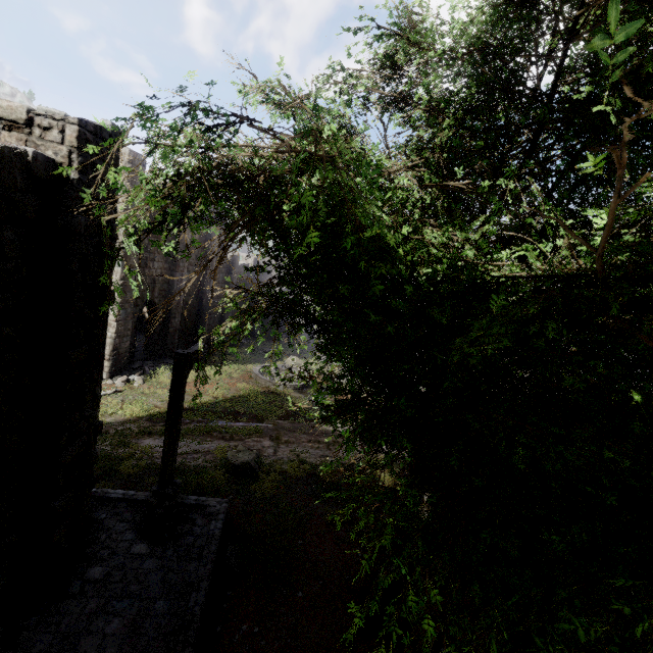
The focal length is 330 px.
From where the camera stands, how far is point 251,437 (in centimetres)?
1489

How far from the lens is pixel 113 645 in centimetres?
597

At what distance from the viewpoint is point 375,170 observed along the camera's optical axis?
1.58 m

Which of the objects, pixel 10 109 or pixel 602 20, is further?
pixel 10 109

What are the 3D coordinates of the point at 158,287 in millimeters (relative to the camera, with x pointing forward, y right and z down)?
(21547, -11076, -2592)

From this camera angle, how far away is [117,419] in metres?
14.4

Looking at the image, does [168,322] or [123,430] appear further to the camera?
[168,322]

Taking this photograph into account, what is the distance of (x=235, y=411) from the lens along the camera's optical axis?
56.2 ft

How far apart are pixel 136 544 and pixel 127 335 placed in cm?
1393

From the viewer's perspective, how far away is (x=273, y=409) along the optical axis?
714 inches

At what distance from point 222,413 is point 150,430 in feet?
11.3

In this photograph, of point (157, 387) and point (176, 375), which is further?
point (157, 387)

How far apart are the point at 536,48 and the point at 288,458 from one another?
13.8 meters

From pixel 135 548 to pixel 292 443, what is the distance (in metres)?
7.75

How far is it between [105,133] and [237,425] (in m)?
12.8

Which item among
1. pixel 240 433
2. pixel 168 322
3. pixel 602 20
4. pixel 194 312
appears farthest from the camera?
pixel 194 312

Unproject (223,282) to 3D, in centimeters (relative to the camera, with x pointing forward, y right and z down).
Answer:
(3100, -974, -421)

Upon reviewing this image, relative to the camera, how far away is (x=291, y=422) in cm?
1689

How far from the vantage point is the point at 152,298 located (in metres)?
21.0

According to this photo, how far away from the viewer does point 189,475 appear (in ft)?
38.4

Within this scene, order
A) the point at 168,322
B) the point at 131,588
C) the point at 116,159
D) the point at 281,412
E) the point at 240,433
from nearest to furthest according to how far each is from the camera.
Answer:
the point at 116,159 → the point at 131,588 → the point at 240,433 → the point at 281,412 → the point at 168,322

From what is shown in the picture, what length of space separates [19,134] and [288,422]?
14.5 meters

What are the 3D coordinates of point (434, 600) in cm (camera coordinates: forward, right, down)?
(217, 71, 182)
